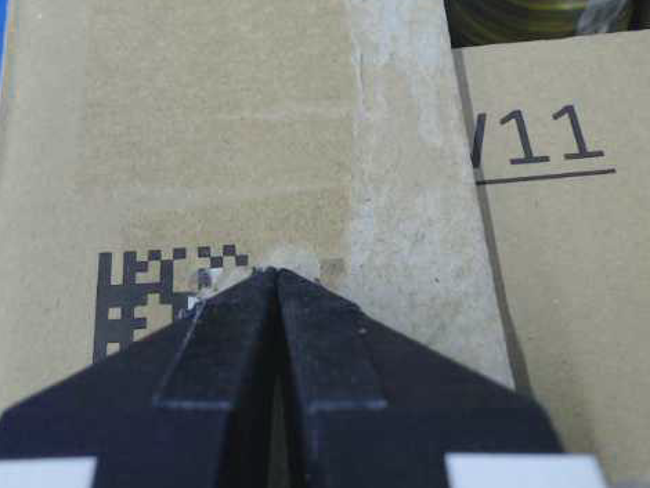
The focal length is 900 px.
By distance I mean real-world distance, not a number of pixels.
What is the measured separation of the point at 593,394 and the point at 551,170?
5.1cm

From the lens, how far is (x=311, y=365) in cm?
11.2

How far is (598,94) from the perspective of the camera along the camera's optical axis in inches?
8.14

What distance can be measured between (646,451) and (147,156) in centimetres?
11.2

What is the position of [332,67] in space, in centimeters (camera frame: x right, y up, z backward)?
(0.2, 3.9, -19.8)

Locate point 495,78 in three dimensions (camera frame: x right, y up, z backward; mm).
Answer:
(39, 38, -210)

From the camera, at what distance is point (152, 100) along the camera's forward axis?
0.632ft

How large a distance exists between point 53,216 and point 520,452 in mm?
122

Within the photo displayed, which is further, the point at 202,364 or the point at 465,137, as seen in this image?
the point at 465,137

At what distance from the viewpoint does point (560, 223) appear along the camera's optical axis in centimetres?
19.1

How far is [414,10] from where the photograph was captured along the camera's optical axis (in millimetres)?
207

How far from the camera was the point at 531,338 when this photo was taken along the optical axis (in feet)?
0.585

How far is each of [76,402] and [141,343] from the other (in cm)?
2.3

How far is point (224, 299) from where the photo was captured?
0.142 meters

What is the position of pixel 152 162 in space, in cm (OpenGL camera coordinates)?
(-3.6, 1.7, -18.5)

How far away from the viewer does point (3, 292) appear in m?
0.172

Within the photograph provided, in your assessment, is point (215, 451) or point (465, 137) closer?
point (215, 451)

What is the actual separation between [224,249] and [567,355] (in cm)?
7.0

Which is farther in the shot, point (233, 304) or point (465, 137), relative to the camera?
point (465, 137)

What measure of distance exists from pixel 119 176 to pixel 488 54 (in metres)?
0.091

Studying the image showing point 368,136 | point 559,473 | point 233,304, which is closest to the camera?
point 559,473

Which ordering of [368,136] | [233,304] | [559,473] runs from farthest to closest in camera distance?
[368,136]
[233,304]
[559,473]

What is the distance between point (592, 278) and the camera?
0.604 ft
